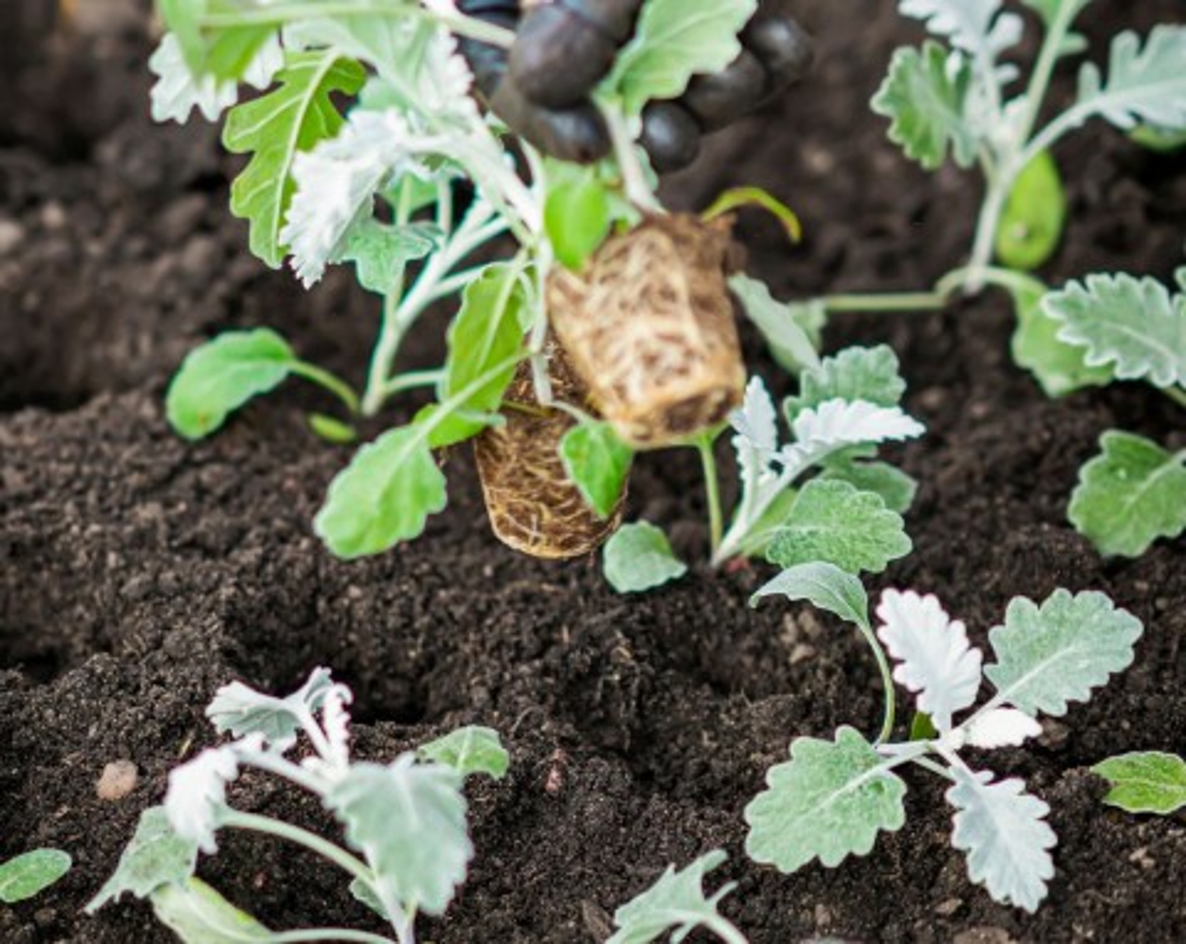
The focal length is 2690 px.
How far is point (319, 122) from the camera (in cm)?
55.5
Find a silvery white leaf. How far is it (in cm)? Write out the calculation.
Pixel: (1004, 836)
Opposite edges: (959, 767), (1036, 908)
Apparent size = √((1036 - 959)² + (908 - 767)²) = 161 px
Actual size ≈ 3.0 cm
Depth = focal length · actual size / apparent size = 2690 · 3.0 / 161 = 50.1 cm
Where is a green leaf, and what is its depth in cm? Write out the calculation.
Pixel: (285, 139)
Opposite edges: (253, 250), (322, 50)
Apparent size = √((322 - 253)² + (250 - 50)²) = 212 px
Actual size ≈ 4.4 cm
Depth = focal length · actual size / apparent size = 2690 · 4.4 / 212 = 55.8 cm
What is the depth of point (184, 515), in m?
0.623
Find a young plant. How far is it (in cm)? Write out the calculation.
Pixel: (940, 688)
Opposite edges: (752, 856), (1127, 614)
Apparent size = √((1127 - 752)² + (856 - 614)²) = 446 px
Actual size ≈ 8.8 cm
Depth = focal length · actual size / apparent size = 2690 · 8.8 / 446 = 53.1 cm
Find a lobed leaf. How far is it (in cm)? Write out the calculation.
Pixel: (824, 804)
Opposite edges: (747, 846), (888, 769)
Apparent size = √((888 - 747)² + (846 - 769)²) = 161 px
Actual size ≈ 3.1 cm
Depth = focal length · actual size / apparent size = 2690 · 3.1 / 161 = 51.8 cm
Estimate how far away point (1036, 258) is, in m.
0.704
